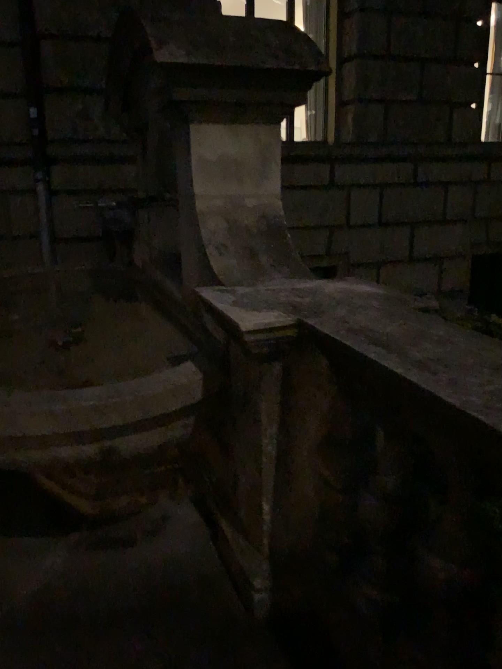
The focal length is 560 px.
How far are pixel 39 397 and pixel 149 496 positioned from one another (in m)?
1.03

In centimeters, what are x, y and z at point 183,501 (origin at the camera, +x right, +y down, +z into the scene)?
(-30, 79, 254)

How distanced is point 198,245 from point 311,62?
895mm

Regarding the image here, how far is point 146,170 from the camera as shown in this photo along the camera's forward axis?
11.5 ft

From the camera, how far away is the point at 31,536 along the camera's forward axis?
236 cm

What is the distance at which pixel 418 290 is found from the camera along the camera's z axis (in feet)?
6.24

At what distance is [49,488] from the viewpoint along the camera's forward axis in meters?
2.57

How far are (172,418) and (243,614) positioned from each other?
73 cm

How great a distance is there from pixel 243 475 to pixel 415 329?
834mm

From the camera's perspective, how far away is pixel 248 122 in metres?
2.36

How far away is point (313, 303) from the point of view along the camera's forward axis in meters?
1.71

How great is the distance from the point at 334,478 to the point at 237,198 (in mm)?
1241

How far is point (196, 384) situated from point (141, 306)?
2.25 metres

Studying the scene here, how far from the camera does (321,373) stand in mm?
1731

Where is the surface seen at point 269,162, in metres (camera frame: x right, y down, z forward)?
(0.08, -0.72, 2.43)

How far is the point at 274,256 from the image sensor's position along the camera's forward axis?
2307mm

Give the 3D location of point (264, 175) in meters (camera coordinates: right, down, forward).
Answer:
(0.06, -0.66, 2.43)

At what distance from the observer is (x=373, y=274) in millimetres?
2139
